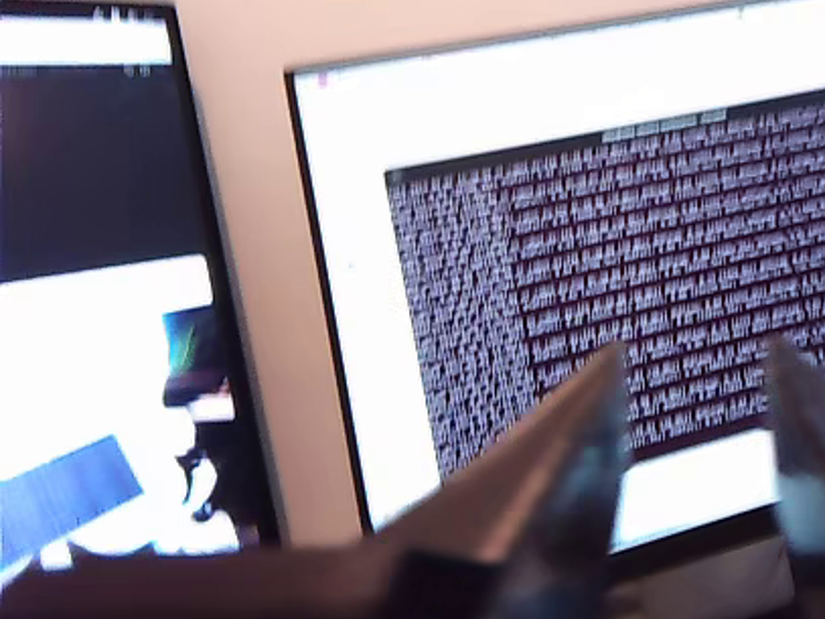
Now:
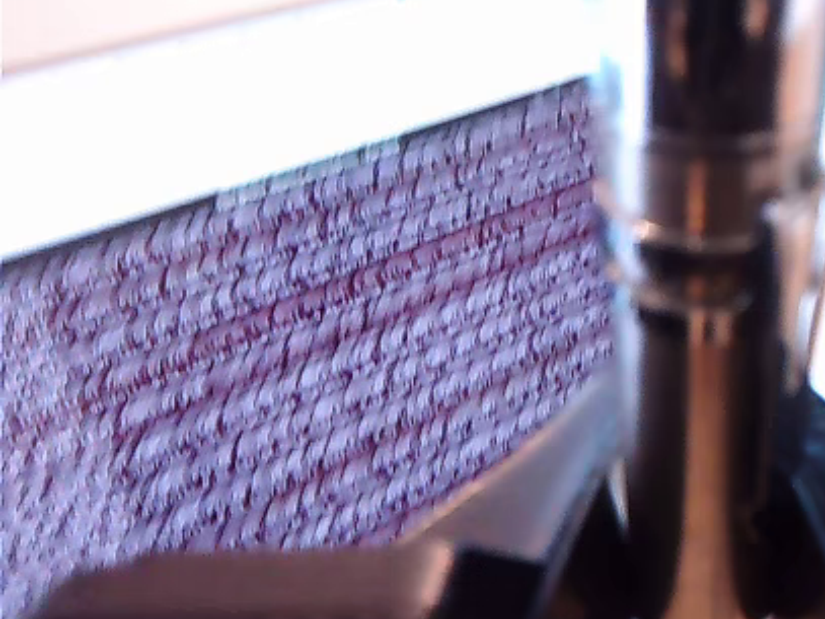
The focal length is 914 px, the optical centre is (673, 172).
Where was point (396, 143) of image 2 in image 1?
[724, 112]
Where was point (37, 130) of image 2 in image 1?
[502, 73]
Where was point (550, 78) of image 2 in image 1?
out of view
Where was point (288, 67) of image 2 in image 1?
[659, 49]
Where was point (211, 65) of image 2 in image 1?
[610, 42]
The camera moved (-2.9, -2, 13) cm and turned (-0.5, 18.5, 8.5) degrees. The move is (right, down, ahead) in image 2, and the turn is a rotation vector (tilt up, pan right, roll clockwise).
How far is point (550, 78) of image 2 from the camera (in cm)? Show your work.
Match in image 1: out of view, so can't triangulate
Estimated depth ≈ 51.0 cm
